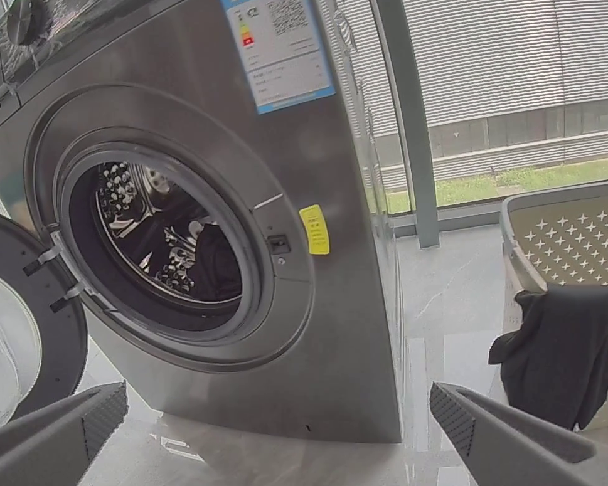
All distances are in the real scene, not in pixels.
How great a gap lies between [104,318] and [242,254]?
0.360m

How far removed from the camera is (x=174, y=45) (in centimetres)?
23.9

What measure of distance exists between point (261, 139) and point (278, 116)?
0.027 metres

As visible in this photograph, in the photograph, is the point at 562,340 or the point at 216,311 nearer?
the point at 562,340

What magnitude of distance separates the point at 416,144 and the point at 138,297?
2.569 ft

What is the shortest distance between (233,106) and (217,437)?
2.227 ft

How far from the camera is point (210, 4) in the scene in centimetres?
21.4

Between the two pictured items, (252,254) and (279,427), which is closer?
(252,254)

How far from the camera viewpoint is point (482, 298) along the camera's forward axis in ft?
2.572

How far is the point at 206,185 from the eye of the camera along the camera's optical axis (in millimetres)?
325

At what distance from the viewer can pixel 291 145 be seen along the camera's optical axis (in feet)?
0.900

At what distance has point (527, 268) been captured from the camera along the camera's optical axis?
0.364 m

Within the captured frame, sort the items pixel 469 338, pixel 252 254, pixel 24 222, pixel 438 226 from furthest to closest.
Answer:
1. pixel 438 226
2. pixel 469 338
3. pixel 24 222
4. pixel 252 254

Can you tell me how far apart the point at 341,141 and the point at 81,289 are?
1.604 ft

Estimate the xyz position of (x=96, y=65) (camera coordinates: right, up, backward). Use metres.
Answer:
(-0.204, 0.177, -0.258)

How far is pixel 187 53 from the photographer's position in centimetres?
24.1

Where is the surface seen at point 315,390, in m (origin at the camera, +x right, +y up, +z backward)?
(0.021, -0.227, -0.480)

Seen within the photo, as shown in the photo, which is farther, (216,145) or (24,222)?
(24,222)

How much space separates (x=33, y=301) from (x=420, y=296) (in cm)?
86.5

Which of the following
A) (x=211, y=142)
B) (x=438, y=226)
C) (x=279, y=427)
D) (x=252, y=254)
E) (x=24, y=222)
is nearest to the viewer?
(x=211, y=142)

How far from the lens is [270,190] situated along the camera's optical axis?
30.8 cm

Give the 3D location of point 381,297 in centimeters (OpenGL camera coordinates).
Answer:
(8.4, -5.9, -35.0)

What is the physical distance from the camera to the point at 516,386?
36.7cm
